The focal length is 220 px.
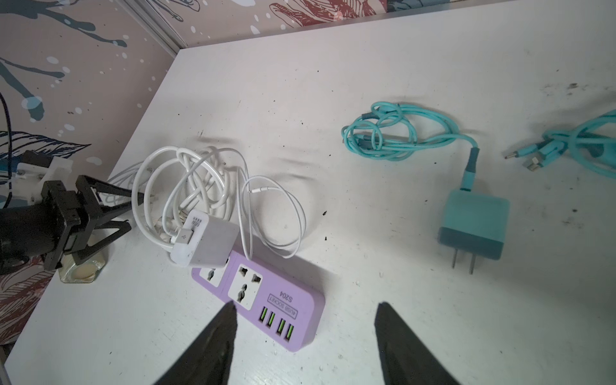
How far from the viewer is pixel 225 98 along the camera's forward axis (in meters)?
0.410

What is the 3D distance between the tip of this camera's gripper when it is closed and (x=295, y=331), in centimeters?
12.0

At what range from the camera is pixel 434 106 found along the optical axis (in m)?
0.247

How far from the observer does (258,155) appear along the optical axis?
1.076 ft

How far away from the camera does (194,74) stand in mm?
485

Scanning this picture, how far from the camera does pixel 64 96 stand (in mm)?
447

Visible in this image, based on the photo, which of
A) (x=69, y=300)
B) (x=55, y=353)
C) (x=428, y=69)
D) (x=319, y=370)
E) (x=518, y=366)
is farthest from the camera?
(x=69, y=300)

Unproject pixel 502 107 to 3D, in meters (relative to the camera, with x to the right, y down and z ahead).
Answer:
(0.200, -0.079, 0.220)

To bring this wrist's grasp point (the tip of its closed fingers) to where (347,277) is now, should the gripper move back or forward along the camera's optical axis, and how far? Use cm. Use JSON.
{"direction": "forward", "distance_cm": 12.7}

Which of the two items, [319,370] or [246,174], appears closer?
[319,370]

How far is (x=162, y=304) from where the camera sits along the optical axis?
0.991 ft

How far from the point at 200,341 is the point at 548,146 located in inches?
10.52

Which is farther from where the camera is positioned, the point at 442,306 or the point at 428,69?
the point at 428,69

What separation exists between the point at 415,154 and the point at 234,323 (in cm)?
22.8

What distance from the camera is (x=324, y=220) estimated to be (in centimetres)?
25.3

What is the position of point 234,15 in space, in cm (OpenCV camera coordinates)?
(-15.5, -35.2, 46.5)

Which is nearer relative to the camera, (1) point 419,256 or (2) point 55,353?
(1) point 419,256

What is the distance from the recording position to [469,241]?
172 mm

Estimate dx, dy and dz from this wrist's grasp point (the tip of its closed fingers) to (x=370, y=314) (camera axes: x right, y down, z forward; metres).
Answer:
(0.060, 0.059, 0.109)

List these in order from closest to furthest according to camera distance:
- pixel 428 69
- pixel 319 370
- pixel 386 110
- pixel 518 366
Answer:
pixel 518 366, pixel 319 370, pixel 386 110, pixel 428 69

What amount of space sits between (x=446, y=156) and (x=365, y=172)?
0.083 metres

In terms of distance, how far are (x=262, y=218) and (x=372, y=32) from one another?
301 millimetres

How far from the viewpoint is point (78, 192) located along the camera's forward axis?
0.901 feet

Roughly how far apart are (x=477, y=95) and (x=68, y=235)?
19.32 inches

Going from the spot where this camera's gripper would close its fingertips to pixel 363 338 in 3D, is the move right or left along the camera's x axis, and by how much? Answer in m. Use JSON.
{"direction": "right", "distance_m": 0.053}

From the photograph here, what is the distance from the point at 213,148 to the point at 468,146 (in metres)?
0.359

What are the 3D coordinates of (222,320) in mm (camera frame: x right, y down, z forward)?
(-31, 46, 82)
